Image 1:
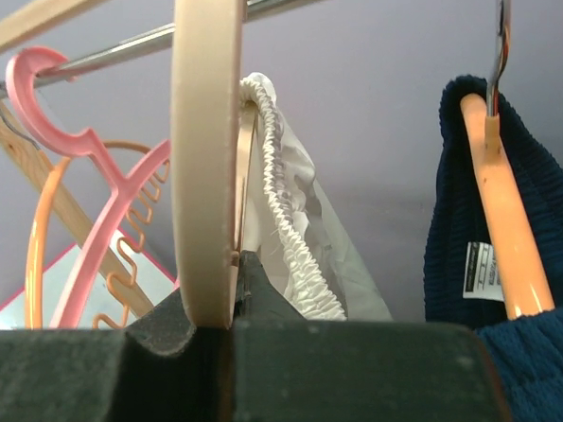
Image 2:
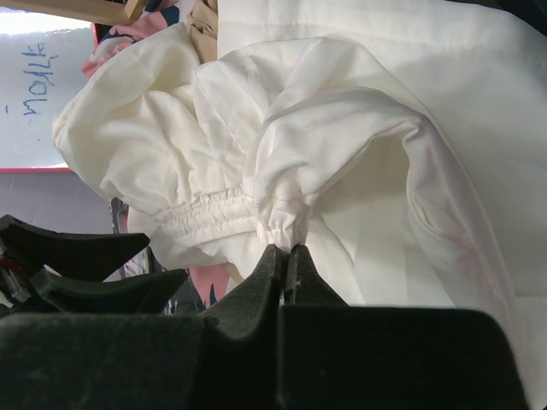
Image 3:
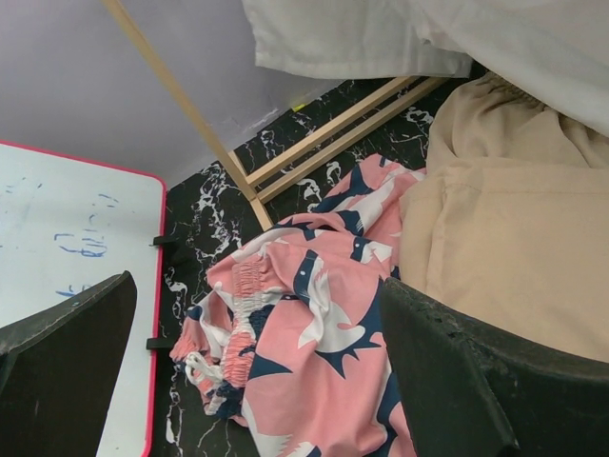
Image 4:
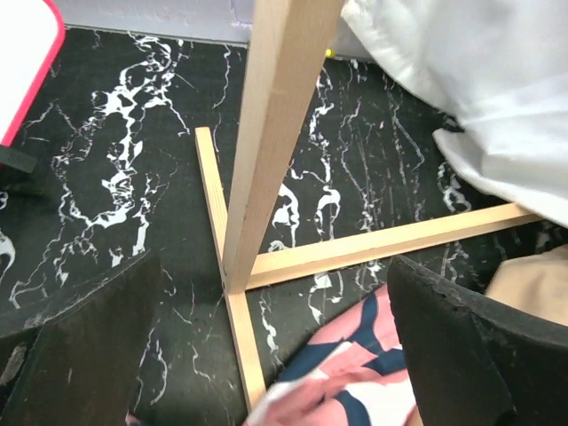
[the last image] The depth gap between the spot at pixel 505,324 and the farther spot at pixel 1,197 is 209 millimeters.
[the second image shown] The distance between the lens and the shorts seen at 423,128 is 149 millimeters.
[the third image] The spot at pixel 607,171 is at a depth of 358 millimeters.
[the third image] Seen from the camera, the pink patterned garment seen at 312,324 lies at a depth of 353 millimeters.
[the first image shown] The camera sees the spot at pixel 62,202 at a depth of 389 millimeters.
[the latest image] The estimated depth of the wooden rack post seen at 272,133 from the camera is 117 millimeters.
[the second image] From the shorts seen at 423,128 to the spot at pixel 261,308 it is 109 millimeters.
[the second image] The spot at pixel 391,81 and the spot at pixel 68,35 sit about 583 millimeters from each other.
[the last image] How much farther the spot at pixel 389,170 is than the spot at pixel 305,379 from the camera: 129 millimeters.
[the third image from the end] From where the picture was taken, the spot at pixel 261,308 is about 81 millimeters away.
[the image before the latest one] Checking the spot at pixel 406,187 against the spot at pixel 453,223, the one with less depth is the spot at pixel 453,223.
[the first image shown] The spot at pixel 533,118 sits 347 millimeters from the camera.
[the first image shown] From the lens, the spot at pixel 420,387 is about 32 millimeters away.
